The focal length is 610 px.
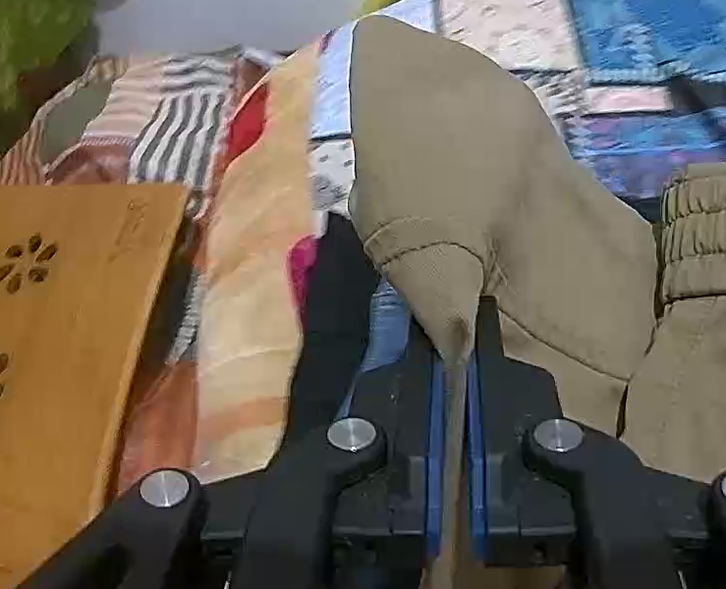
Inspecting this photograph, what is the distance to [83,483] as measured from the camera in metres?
0.408

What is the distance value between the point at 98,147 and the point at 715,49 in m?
0.722

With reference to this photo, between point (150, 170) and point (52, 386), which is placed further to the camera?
point (150, 170)

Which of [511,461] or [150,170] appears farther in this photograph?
[150,170]

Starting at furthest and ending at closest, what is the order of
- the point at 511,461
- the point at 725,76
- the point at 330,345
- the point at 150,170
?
the point at 150,170, the point at 725,76, the point at 330,345, the point at 511,461

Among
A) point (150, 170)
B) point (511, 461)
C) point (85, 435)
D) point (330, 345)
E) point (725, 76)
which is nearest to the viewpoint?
point (511, 461)

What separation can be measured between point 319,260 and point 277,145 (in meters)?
0.186

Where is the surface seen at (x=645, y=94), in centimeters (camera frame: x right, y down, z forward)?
(26.3, -18.0, 49.5)

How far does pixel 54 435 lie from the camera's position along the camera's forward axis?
1.417 ft

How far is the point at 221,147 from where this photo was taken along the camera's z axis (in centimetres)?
66.6

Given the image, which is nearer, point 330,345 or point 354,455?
point 354,455

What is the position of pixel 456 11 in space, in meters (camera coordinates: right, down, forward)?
(0.092, -0.288, 0.563)

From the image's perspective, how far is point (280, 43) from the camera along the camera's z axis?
138.9 cm

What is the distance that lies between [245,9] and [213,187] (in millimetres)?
899

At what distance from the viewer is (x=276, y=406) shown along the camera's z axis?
1.315ft

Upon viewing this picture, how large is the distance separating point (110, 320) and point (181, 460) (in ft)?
0.449

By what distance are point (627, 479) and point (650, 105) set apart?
52.3 centimetres

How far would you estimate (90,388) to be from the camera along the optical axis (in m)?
0.458

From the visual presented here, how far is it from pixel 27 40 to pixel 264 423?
111.1 cm

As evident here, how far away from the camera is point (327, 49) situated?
0.606 metres

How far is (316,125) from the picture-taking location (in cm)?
53.5

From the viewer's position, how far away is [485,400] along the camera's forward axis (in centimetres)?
8.7

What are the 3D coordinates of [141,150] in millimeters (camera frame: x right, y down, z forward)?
(-270, -160, 679)
